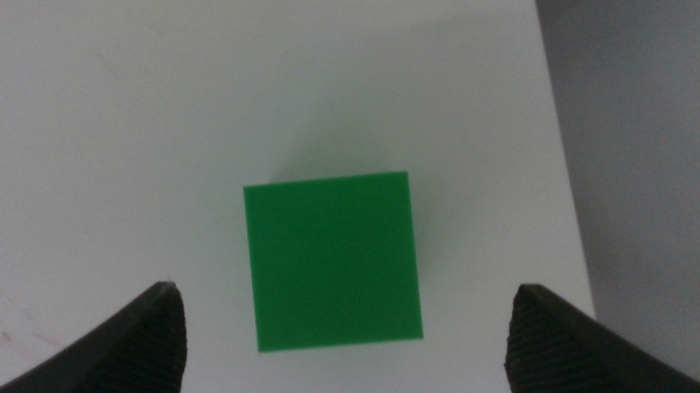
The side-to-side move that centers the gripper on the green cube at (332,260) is 2 millimetres left.
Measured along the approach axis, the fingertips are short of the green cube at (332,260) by 37 millimetres.
